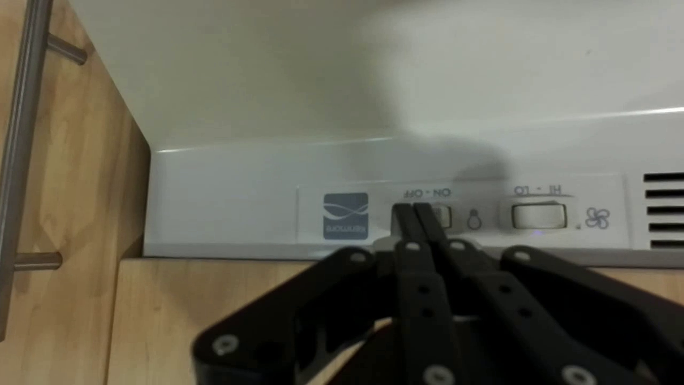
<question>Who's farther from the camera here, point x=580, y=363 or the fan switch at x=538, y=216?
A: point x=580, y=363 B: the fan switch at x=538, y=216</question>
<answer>B</answer>
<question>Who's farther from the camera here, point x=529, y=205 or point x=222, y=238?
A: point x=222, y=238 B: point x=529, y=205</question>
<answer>A</answer>
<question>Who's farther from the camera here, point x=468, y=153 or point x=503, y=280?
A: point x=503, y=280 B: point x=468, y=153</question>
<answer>B</answer>
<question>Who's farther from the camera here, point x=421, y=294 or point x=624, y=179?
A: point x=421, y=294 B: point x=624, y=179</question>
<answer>B</answer>
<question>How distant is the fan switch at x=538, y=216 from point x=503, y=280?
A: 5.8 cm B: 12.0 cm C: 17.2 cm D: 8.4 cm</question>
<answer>D</answer>
